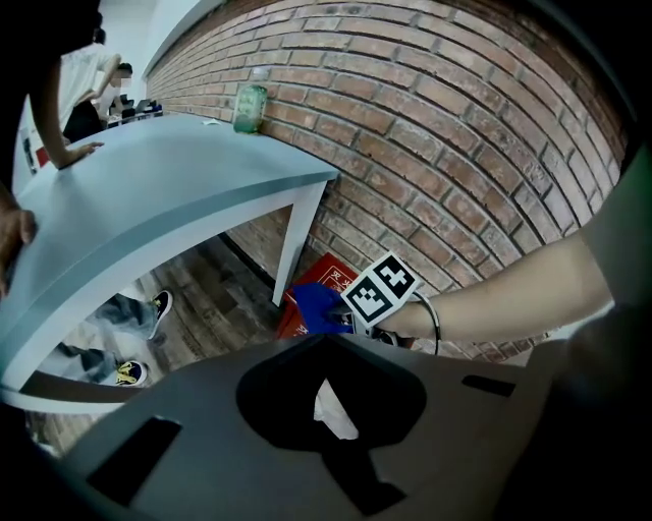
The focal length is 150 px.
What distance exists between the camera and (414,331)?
19.8cm

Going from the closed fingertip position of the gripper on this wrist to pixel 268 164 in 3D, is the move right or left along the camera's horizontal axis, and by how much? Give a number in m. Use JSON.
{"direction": "left", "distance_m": 0.116}

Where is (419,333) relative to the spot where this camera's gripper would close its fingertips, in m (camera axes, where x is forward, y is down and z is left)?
(0.084, 0.055, -0.126)

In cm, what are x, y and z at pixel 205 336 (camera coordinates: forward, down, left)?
(61.1, 39.0, 62.0)

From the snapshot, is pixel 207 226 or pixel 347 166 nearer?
pixel 207 226

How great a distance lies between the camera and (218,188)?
0.15 m

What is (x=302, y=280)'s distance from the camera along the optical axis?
383mm

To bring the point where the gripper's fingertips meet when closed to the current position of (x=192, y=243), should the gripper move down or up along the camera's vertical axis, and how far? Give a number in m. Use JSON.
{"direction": "up", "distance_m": 0.075}

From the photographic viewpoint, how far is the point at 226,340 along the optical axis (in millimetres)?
644

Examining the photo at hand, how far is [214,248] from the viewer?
0.92 m

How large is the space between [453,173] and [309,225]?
401mm

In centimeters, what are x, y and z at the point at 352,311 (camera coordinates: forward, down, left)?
(22.9, 8.1, -3.9)

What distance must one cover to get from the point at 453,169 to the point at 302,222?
1.288 feet

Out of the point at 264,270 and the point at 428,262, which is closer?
the point at 428,262

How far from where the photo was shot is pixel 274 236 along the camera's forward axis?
0.66m

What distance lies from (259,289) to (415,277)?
867mm

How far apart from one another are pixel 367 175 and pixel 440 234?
0.23 meters

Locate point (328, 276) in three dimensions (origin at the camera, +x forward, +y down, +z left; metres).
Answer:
(0.415, 0.045, -0.002)

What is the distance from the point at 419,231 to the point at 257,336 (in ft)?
2.76

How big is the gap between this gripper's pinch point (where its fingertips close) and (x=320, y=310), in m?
0.21

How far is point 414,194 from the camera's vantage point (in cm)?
31.2

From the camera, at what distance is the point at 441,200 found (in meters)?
0.28

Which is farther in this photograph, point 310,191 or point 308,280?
point 308,280

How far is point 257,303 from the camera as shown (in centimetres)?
81.5

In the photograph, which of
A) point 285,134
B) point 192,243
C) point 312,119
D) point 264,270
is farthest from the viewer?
point 264,270

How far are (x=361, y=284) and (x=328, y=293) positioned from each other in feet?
0.52

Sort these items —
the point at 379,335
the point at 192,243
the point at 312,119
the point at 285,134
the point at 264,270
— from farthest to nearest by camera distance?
the point at 264,270, the point at 285,134, the point at 312,119, the point at 379,335, the point at 192,243
